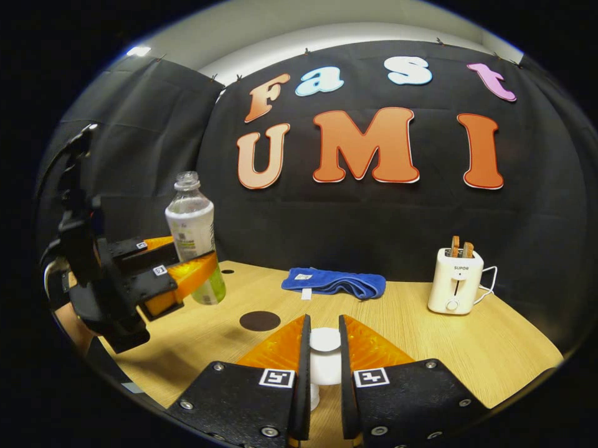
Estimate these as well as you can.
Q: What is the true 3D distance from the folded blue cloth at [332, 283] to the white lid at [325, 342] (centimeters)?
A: 46.0 cm
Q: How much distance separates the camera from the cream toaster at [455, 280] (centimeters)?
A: 29.8 cm
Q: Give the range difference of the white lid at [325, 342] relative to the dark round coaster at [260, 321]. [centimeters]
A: -27.6 cm
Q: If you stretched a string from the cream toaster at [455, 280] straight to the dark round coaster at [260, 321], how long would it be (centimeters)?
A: 43.3 cm
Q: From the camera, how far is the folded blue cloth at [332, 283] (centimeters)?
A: 54.6 cm
